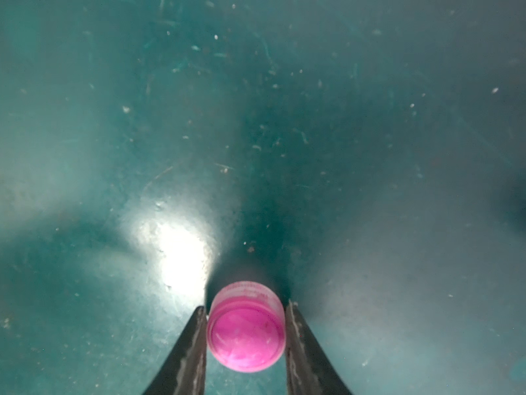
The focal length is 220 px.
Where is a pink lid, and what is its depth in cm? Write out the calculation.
Location: (247, 320)
Edges: (207, 326), (284, 326)
Apparent span = 284 - 207 = 77 px
Actual span ≈ 2.9 cm
Depth = focal length × actual span / apparent span = 220 × 2.9 / 77 = 8.3 cm
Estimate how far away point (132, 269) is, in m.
0.098
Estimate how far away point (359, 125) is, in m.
0.078
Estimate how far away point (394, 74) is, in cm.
7.4
